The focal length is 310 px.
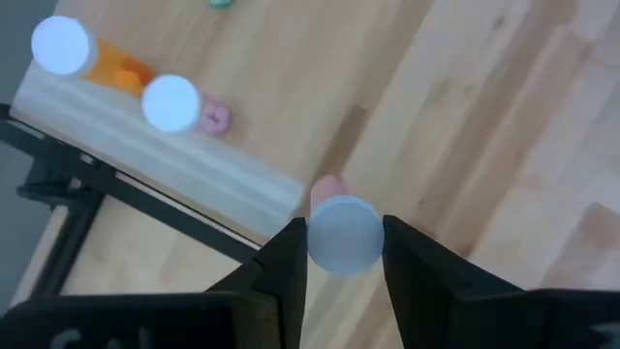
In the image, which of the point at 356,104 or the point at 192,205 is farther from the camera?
the point at 356,104

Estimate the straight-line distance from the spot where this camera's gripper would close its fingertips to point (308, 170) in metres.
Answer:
0.10

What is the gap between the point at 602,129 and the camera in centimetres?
34.4

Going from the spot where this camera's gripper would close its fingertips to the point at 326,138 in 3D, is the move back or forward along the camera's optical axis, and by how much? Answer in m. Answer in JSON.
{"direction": "forward", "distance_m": 0.094}

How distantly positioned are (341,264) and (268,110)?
12.6cm

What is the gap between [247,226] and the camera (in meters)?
0.21

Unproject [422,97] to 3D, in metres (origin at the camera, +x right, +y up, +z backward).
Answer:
(0.121, 0.088, -0.345)

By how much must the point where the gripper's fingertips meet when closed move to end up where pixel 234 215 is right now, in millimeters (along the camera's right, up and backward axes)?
(-62, -6, -98)

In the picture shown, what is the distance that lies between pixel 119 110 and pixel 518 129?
38.3 centimetres

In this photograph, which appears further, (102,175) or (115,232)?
(115,232)

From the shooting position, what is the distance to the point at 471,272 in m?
0.07

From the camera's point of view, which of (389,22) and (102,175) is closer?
(102,175)

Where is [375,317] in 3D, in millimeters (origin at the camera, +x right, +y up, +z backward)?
(73, -163, -365)

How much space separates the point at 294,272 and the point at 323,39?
165 mm

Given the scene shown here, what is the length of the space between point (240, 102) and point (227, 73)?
2.0cm

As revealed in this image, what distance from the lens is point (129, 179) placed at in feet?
0.69

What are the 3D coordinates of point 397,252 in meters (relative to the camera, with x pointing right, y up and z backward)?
(0.023, -0.021, -0.087)

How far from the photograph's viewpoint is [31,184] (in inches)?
13.11

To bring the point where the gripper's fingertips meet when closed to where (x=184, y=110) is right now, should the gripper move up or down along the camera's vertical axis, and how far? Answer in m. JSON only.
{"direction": "up", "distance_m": 0.050}

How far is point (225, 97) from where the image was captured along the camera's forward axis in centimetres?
20.3

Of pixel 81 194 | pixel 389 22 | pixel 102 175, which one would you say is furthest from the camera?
pixel 81 194

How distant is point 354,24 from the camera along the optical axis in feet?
0.65

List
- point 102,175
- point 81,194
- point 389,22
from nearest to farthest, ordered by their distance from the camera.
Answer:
point 102,175 < point 389,22 < point 81,194

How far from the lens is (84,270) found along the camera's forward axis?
367mm

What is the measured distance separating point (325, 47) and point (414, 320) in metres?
0.17

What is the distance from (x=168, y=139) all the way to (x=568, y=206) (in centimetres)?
41.5

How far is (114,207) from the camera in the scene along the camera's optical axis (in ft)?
1.18
